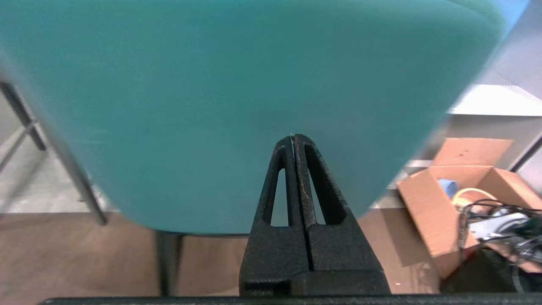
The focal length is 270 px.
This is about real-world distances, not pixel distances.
The Euclidean distance from point (67,194) to point (468,264) measures 136.1 centimeters.
The distance from the camera to point (67,194) is 102.9 centimeters.
Point (504,76) appears at a camera distance of 104.0 centimeters.
Point (435,217) and point (468,264) differ in depth, and the closer of them is point (468,264).
The camera depth at point (152,272) is 83.0 centimeters.
The real-world distance between point (435,217) and point (504,76) is approximately 64.5 centimeters.
Of point (499,275) and point (478,104), the more remote from the camera is point (478,104).
